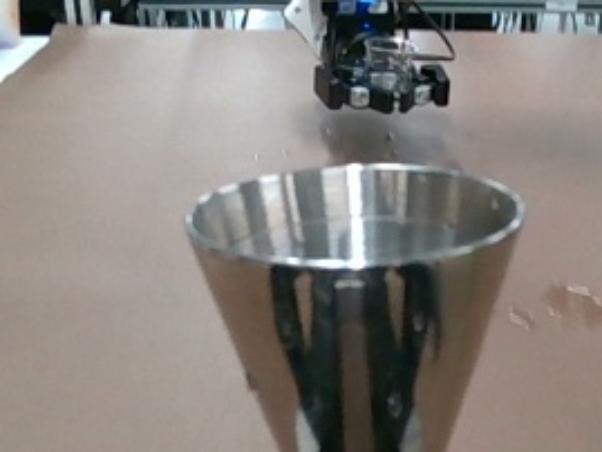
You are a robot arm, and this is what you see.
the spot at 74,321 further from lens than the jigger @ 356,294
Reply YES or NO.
YES

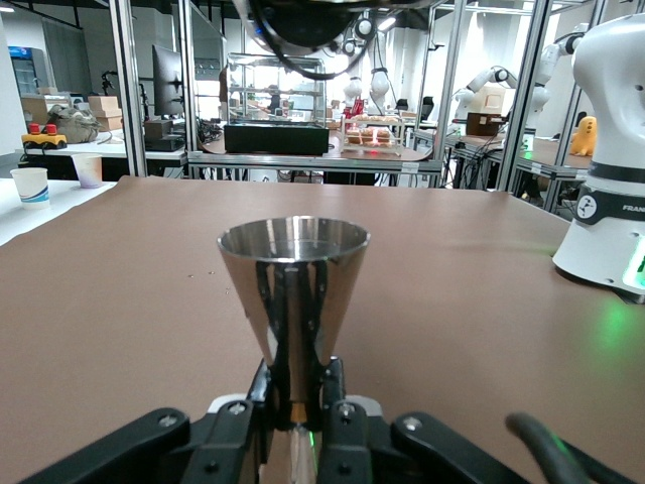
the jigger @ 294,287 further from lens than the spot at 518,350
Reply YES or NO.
NO

